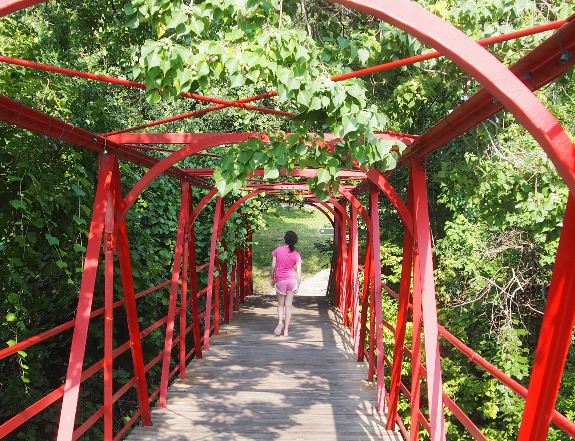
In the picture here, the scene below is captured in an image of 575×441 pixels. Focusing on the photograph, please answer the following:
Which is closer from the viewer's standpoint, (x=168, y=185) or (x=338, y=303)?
(x=168, y=185)

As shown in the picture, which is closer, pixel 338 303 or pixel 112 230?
pixel 112 230

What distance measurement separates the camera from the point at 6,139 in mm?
5804

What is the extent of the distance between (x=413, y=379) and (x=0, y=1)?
11.6 ft

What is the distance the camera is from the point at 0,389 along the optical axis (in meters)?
7.93

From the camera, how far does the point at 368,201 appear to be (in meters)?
7.99

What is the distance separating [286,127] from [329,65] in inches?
63.9

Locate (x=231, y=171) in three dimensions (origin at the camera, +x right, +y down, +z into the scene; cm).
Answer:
(-31, -27, 337)

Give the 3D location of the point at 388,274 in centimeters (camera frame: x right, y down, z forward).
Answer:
(239, 131, 1519)

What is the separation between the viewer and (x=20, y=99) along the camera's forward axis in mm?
5688

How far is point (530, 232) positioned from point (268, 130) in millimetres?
8392

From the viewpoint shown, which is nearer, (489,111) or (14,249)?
(489,111)

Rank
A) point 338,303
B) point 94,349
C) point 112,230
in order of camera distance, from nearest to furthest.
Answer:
point 112,230 → point 94,349 → point 338,303

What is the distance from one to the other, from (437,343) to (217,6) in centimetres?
221

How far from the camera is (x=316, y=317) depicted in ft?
42.8

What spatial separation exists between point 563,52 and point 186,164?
773 centimetres

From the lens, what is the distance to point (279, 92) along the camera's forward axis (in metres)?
2.81

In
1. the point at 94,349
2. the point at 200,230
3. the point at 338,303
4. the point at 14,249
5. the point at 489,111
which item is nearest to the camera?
the point at 489,111

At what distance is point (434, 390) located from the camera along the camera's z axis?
3547 millimetres

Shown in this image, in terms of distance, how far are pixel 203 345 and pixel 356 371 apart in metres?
2.43

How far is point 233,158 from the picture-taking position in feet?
11.1

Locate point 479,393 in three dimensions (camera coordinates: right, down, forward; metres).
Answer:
(3.60, 3.28, 12.00)

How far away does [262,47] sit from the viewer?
2.97 metres
